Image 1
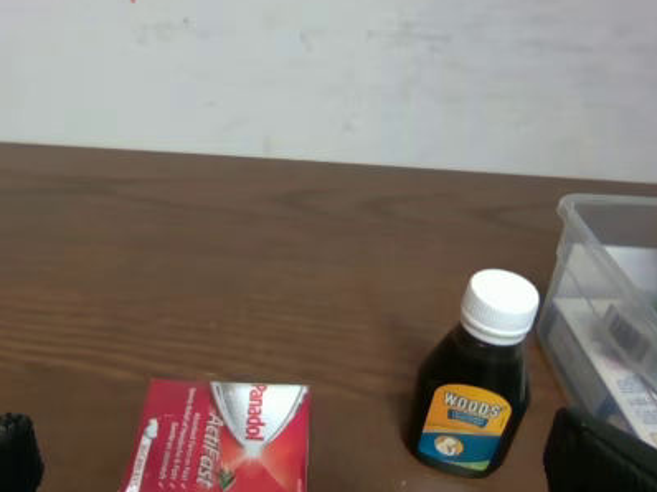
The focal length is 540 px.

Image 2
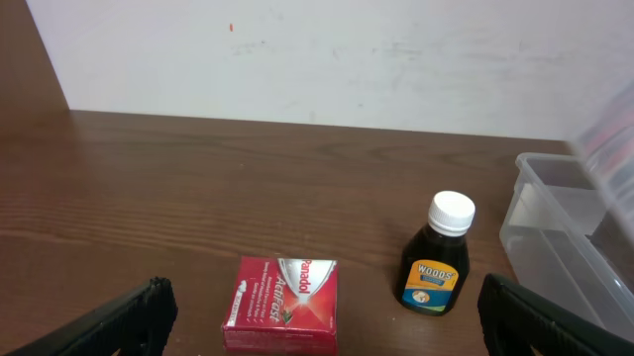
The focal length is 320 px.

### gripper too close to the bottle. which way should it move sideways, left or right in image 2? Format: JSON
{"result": "left"}

